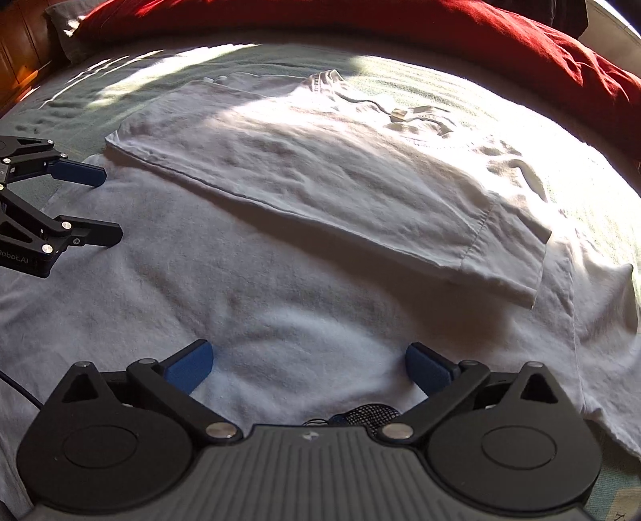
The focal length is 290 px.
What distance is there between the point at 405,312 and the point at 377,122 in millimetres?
184

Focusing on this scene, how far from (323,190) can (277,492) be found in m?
0.18

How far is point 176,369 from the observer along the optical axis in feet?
0.32

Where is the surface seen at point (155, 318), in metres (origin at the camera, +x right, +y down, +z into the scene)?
(-0.088, 0.025, 0.153)

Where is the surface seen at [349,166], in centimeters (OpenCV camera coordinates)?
(2.9, -7.9, 20.3)

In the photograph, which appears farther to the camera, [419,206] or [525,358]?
[419,206]

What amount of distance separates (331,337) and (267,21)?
63.3 cm

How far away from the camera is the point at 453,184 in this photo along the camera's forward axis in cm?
19.4

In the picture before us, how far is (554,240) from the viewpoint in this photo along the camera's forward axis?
0.591ft

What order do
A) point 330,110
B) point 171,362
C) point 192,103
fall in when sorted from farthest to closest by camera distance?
point 192,103 → point 330,110 → point 171,362

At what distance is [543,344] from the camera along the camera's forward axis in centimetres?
14.1

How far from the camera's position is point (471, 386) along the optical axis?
7.2cm

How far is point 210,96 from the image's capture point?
28.2 cm

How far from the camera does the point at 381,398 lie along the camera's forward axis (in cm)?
13.1

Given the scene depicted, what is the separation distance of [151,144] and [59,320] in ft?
0.59

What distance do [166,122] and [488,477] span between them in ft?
1.12

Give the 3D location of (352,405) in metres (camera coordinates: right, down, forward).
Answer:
(0.020, 0.061, 0.130)

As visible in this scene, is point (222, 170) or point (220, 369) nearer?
point (220, 369)

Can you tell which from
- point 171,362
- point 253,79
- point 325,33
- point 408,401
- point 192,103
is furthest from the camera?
point 325,33

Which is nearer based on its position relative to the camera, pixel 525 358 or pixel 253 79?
pixel 525 358

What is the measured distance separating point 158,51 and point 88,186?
0.51 metres

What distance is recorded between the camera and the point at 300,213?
181 mm

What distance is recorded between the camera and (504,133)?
25.9 centimetres
